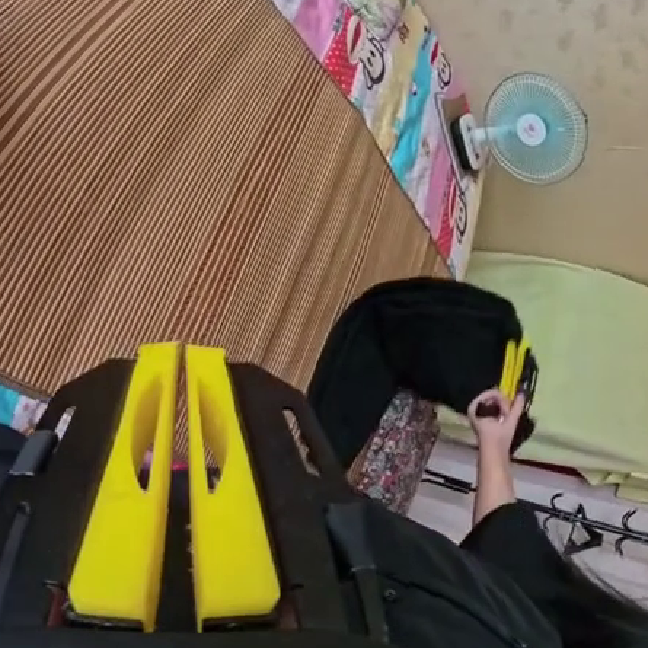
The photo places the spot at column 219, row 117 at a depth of 706 mm.
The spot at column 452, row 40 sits 1518 mm from the camera.
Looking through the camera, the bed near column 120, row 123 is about 549 mm away.
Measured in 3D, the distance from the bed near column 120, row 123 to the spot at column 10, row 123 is 176 mm.
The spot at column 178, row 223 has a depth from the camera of 649 mm.
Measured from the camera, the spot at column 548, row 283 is 2468 mm away.
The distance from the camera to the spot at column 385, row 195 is 1179 mm.
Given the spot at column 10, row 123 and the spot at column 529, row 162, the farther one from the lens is the spot at column 529, row 162.
